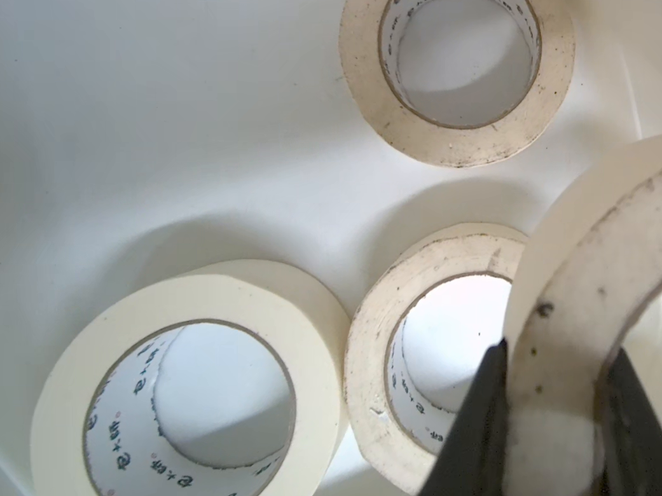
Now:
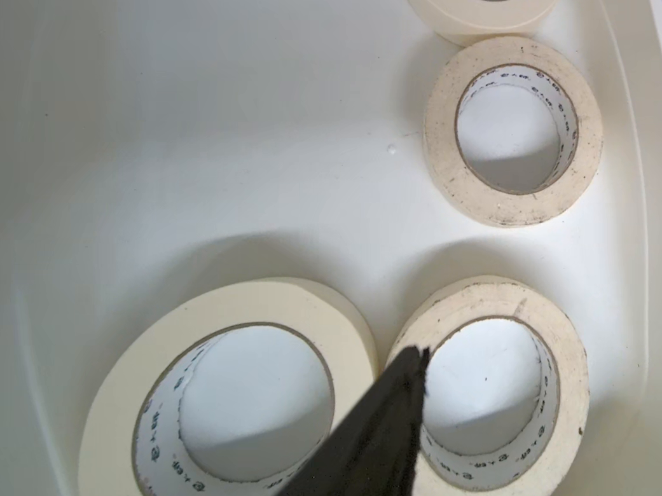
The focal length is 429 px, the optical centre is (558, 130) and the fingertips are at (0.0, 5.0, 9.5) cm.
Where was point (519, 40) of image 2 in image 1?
out of view
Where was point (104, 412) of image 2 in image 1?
[48, 433]
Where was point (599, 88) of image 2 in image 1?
out of view
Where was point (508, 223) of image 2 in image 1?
[466, 165]
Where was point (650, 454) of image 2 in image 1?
out of view
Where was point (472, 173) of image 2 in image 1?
[411, 112]
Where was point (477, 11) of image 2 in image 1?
out of view
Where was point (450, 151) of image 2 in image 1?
[379, 90]
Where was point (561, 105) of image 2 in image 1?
[518, 6]
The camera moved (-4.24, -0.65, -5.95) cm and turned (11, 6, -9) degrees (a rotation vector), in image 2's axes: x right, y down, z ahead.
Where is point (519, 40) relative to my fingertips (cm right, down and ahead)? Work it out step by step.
Match in image 1: out of view, so can't triangulate
Depth: about 28.6 cm
Right of the camera: about -2.6 cm
Down from the camera: about -5.6 cm
From the fingertips = (right, down, depth) - fingertips = (-2.6, -5.6, 28.6) - (0.0, 5.0, 9.5) = (-2.6, -10.6, 19.1) cm
Would closing now pinch that exact spot? no
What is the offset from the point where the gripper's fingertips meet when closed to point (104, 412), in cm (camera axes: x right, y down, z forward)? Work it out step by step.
Match in image 1: (48, 433)
Lens distortion: small
With the camera's turn undone = (48, 433) rotated by (-11, -6, 9) degrees = (-257, 523)
Disparity in x = -257 - 104 = -361 px
Pixels from centre = -257 - 558 = -815 px
Depth = (focal length * move right - pixels from centre * move ahead) / disparity = (429 * (-4.24) - (-815) * (-5.95)) / (-361) = (-1818.96 - 4849.25) / (-361) = -6668.21 / (-361) = 18.5 cm
Right of the camera: about -19.7 cm
Down from the camera: about 11.5 cm
From the fingertips = (right, down, depth) - fingertips = (-19.7, 11.5, 18.5) - (0.0, 5.0, 9.5) = (-19.7, 6.5, 9.0) cm
Would closing now pinch that exact spot? no
